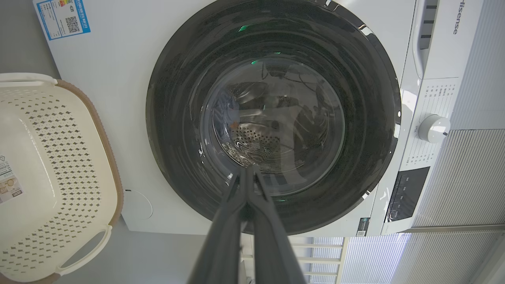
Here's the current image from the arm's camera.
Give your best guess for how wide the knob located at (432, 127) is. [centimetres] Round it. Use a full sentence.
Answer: The width of the knob located at (432, 127) is 5 cm.
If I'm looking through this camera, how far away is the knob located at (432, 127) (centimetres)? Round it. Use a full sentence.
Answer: In camera coordinates, the knob located at (432, 127) has a depth of 34 cm.
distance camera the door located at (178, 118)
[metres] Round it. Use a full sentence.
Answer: In camera coordinates, the door located at (178, 118) has a depth of 0.35 m.
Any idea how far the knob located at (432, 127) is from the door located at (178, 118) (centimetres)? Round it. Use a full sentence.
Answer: The door located at (178, 118) lies at a distance from the knob located at (432, 127) of about 47 cm.
